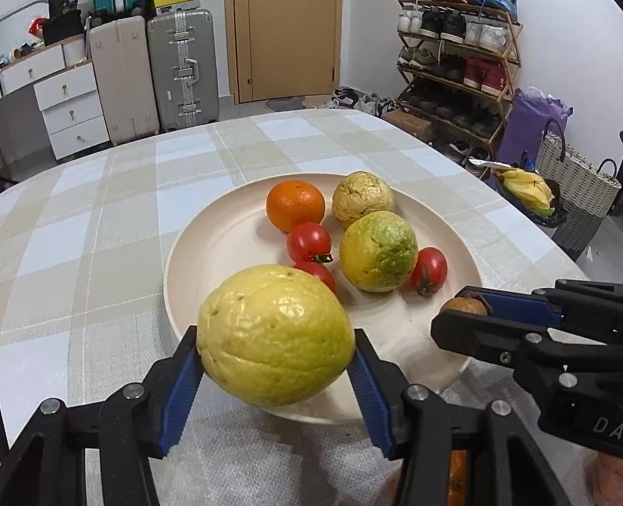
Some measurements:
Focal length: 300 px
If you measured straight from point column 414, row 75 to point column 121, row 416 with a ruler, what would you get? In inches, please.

98.6 in.

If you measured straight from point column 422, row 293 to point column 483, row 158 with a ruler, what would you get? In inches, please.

71.7 in.

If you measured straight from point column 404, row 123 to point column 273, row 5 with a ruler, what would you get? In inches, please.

73.2 in.

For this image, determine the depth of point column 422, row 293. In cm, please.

21.1 cm.

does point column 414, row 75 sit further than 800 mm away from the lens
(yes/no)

Yes.

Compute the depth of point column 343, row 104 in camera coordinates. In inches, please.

104.9 in.

